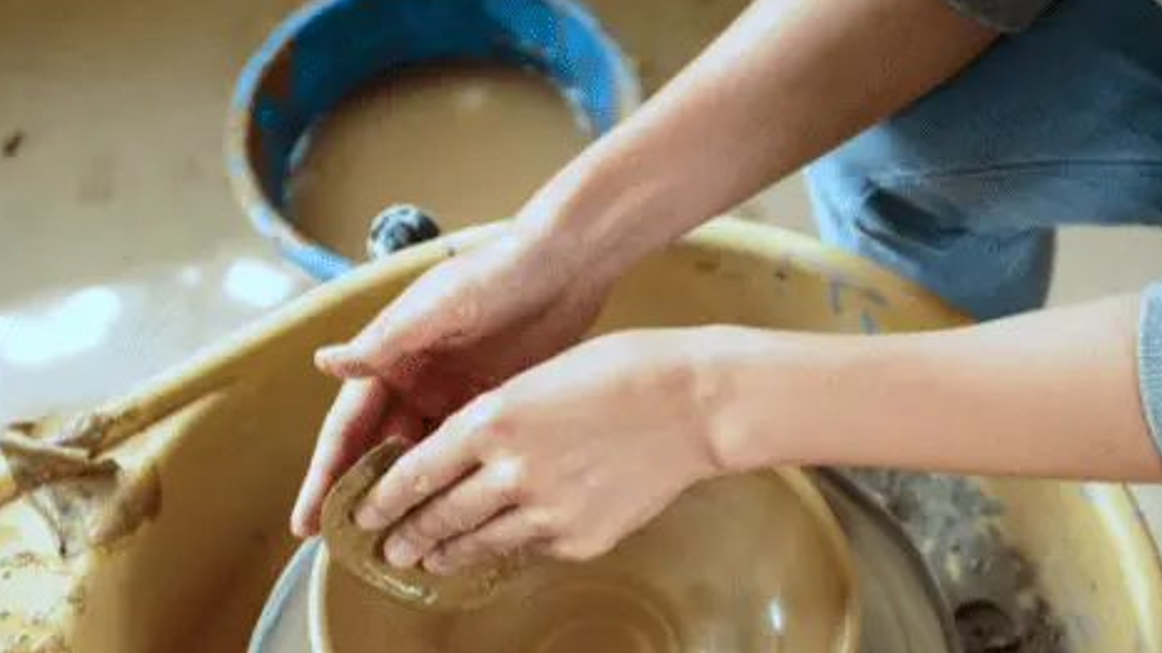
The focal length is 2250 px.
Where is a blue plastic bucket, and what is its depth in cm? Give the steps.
Location: (397, 43)
Endpoints: (228, 133), (582, 8)
Size in the image = sqrt((582 - 228)**2 + (133 - 8)**2) = 375 px
Real size ~ 20.8 cm
Distance from the camera = focal length * real size / size in the image = 2250 * 20.8 / 375 = 124.8 cm
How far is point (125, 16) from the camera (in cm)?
132.6
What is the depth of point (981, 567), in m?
0.98
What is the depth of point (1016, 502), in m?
0.94
